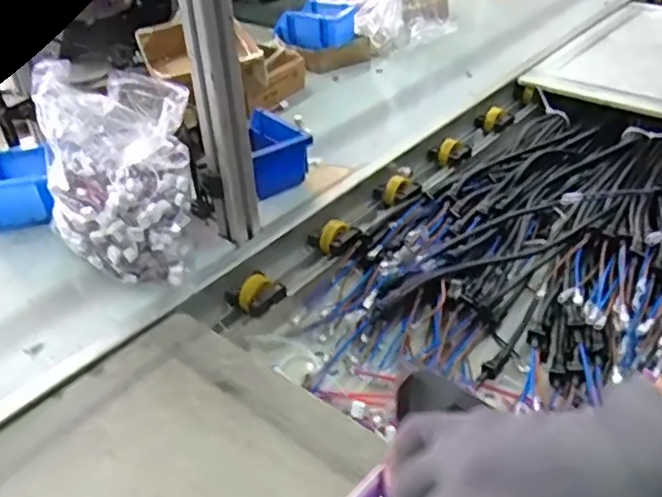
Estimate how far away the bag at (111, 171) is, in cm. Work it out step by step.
Opposite edges: (121, 70), (121, 280)
True size ≈ 23.8 cm
Size in pixels = 280 − 70 = 210 px
Focal length ≈ 640 px
Depth = focal length × true size / size in pixels = 640 × 23.8 / 210 = 72.5 cm
